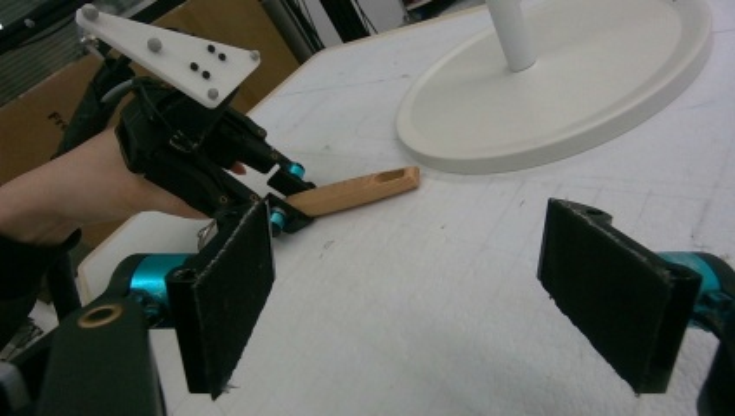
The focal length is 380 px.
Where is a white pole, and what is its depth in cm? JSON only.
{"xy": [513, 35], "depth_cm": 25.6}
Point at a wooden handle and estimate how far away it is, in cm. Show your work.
Pixel: (352, 193)
Edges: (351, 179), (357, 206)
Size in the image = sqrt((357 - 351)**2 + (206 - 179)**2) = 28 px
Real size ~ 1.9 cm
Distance = focal length * real size / size in the image = 380 * 1.9 / 28 = 25.8 cm
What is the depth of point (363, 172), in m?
0.304
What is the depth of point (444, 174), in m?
0.250
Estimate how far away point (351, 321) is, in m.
0.200
